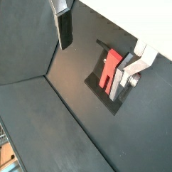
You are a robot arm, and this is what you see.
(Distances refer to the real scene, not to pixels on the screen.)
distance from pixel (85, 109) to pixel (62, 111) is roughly 0.093 m
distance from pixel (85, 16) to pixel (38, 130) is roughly 0.341 m
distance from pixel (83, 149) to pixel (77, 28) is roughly 0.312 m
